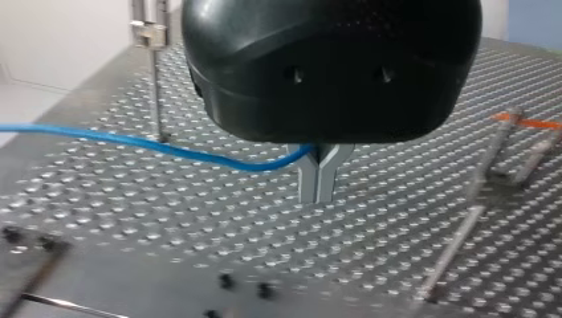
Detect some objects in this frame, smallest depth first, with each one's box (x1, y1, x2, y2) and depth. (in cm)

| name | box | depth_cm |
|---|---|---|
| metal rod | [419, 205, 486, 301] | 27.4 |
| metal rod | [23, 294, 129, 318] | 27.9 |
| black screw | [257, 282, 274, 299] | 30.3 |
| black screw | [219, 273, 235, 290] | 30.5 |
| black screw | [38, 235, 58, 252] | 30.8 |
| black screw | [3, 227, 24, 244] | 31.0 |
| metal rod | [148, 49, 167, 142] | 40.7 |

